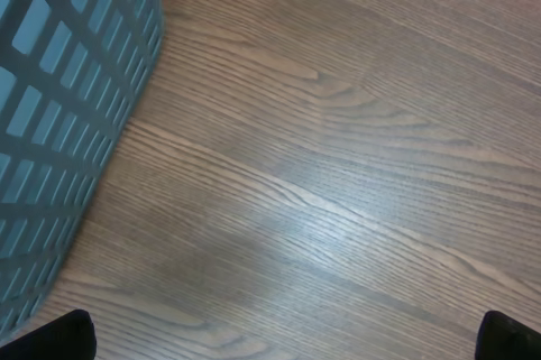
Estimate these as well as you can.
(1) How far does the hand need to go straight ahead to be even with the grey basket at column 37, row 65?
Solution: about 11.8 cm
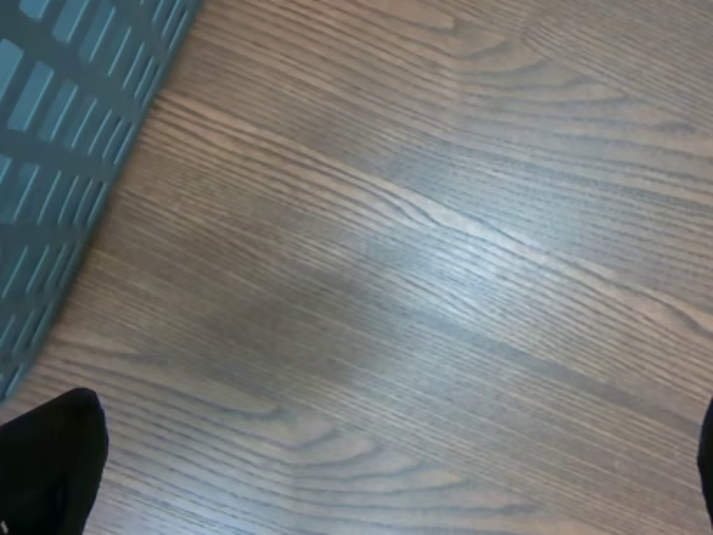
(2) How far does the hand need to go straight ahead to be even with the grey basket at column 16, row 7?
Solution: about 11.8 cm
